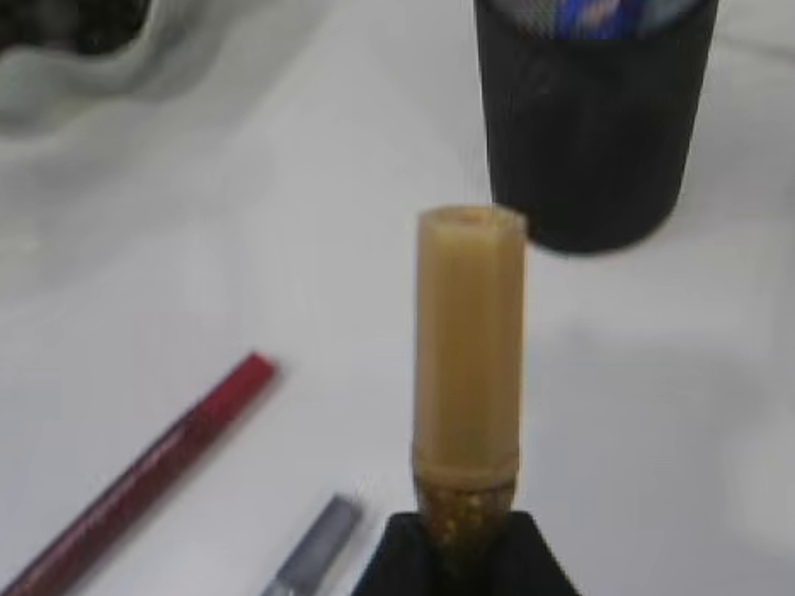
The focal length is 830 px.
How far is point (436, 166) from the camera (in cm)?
37.6
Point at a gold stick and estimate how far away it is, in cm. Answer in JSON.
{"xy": [472, 343], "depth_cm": 9.9}
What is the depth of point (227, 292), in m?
0.358
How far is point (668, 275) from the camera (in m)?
0.337
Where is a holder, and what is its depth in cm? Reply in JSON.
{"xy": [596, 128], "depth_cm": 27.4}
